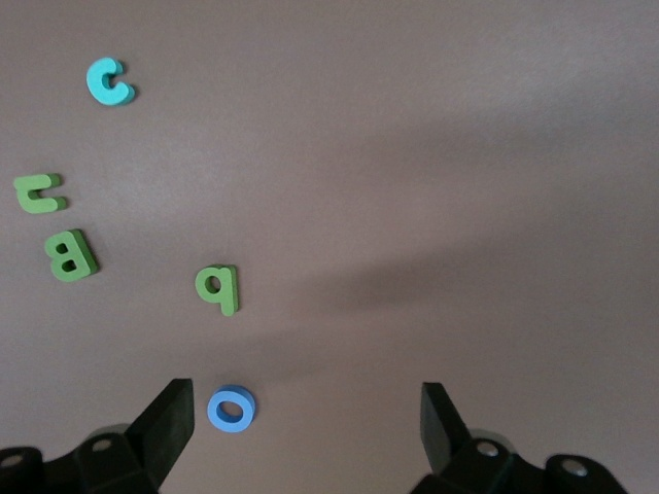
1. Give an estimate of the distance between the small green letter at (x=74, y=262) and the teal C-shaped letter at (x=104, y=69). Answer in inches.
4.9 in
